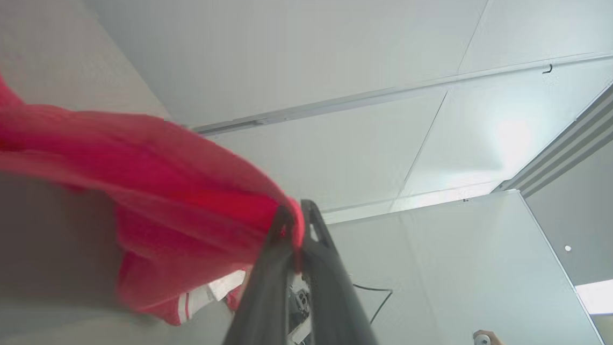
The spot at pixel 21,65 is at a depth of 26.0 cm.
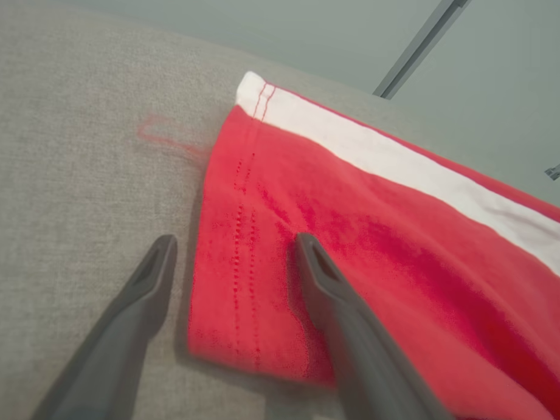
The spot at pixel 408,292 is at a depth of 12.9 cm.
